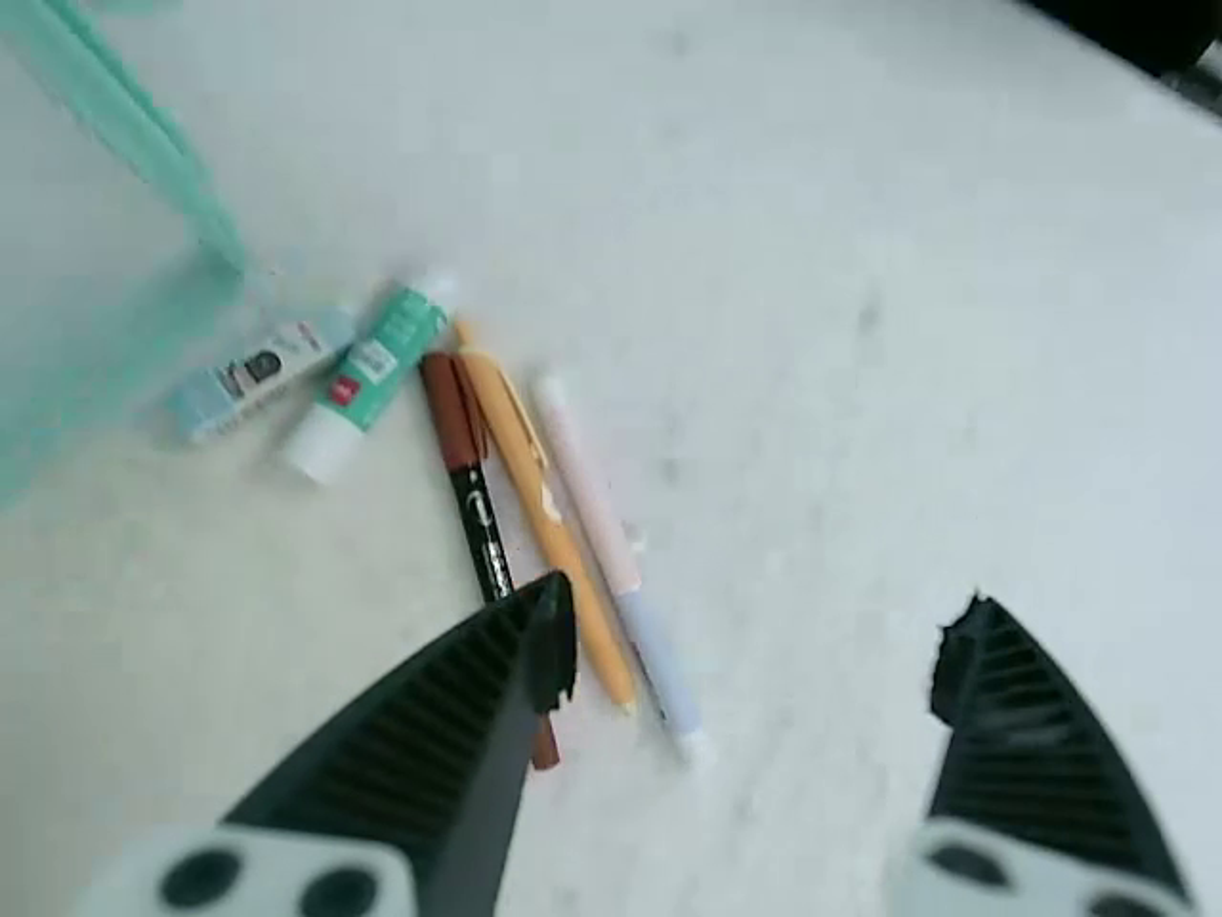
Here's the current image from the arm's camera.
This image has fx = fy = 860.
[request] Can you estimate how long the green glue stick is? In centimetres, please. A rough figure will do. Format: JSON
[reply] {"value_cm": 8}
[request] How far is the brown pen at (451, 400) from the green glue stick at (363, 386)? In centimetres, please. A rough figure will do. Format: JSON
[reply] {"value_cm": 3}
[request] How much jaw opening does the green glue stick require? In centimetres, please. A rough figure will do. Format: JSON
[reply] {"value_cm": 2}
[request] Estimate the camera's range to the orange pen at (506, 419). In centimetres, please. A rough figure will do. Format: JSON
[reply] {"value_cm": 29}
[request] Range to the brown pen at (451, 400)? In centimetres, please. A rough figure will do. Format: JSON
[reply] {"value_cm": 28}
